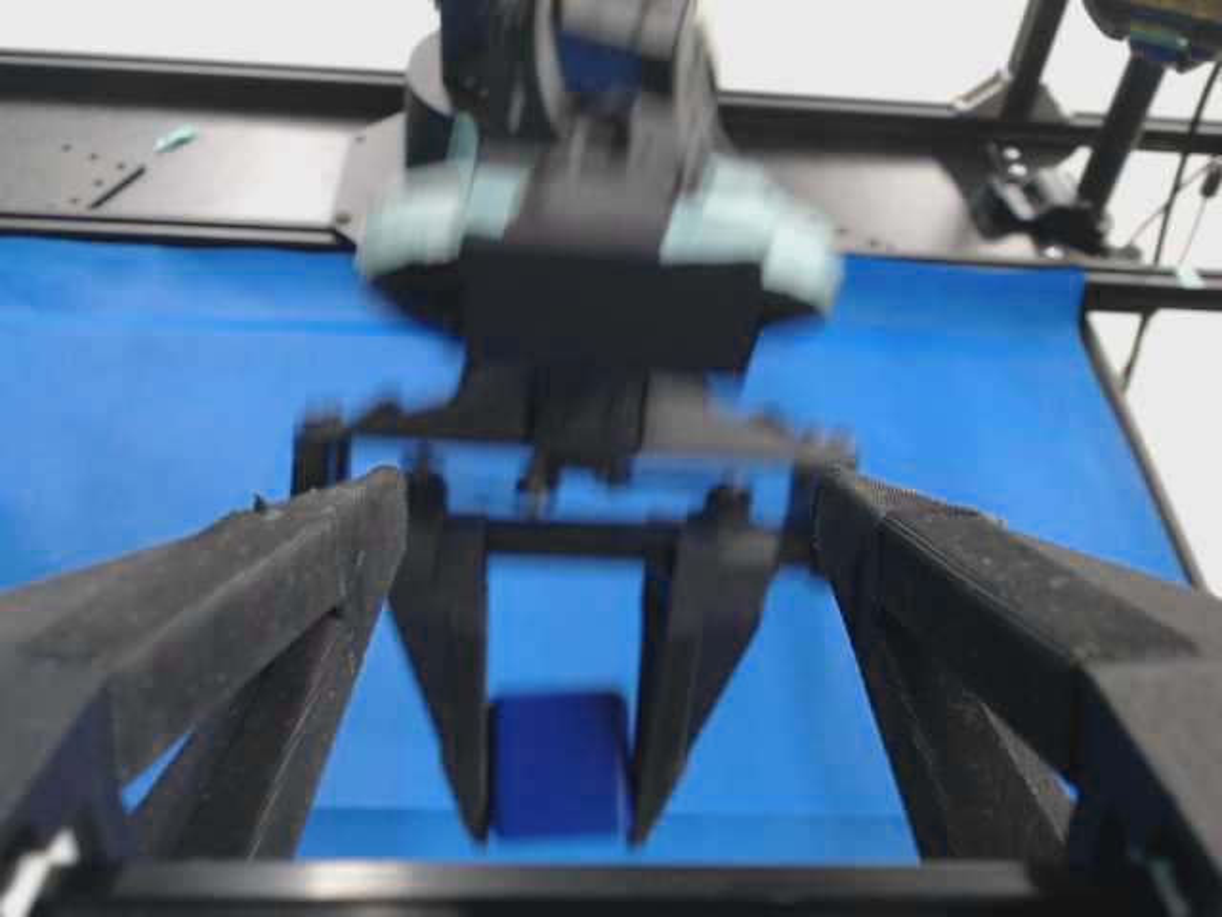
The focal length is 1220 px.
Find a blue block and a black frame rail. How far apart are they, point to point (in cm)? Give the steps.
Blue block: at (558, 765), depth: about 28.1 cm
Black frame rail: at (230, 83), depth: about 75.2 cm
Difference across the image: about 37.0 cm
Depth difference = 75.2 - 28.1 = 47.1 cm
Distance = sqrt(difference across the image^2 + depth difference^2) = sqrt(37.0^2 + 47.1^2) = 59.9 cm
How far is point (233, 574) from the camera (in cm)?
11.5
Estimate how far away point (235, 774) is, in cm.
12.9
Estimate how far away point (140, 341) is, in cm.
60.6
